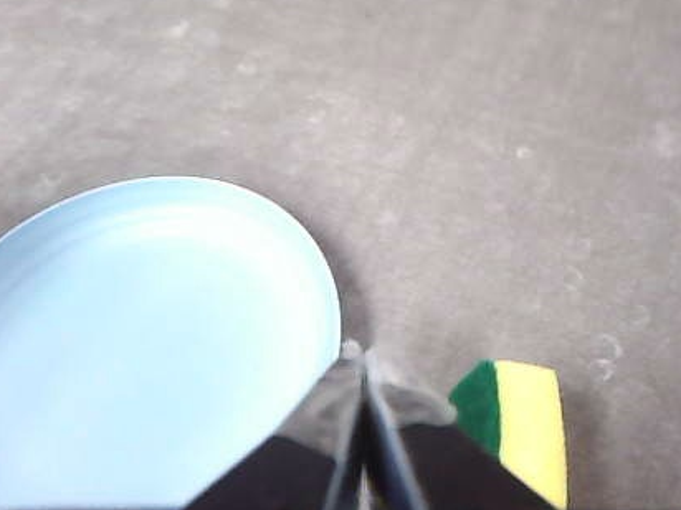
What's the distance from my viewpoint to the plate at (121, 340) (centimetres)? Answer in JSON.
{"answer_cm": 36.0}
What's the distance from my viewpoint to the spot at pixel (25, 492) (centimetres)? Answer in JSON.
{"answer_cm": 32.2}
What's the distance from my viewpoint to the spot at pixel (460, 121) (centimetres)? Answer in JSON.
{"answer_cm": 41.9}
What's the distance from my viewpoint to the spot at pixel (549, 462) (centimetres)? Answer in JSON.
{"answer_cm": 25.0}
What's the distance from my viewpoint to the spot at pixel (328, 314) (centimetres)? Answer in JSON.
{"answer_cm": 33.6}
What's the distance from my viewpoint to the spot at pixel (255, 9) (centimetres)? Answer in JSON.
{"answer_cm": 50.3}
